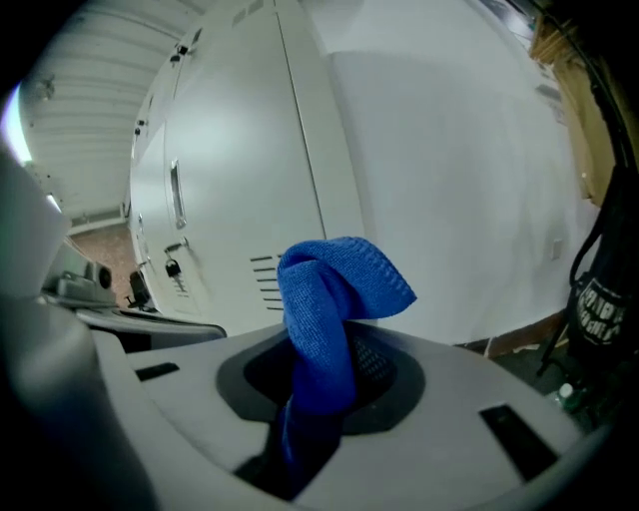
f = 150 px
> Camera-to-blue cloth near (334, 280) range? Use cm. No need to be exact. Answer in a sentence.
I'd say 9 cm.
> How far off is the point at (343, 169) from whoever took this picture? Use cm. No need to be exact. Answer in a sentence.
I'd say 9 cm.
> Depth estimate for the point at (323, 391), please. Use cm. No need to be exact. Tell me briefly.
Looks like 6 cm.
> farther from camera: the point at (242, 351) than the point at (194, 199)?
no
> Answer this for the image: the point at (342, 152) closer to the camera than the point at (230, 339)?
no
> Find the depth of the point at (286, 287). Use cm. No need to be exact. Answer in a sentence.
The point at (286, 287) sits about 9 cm away.
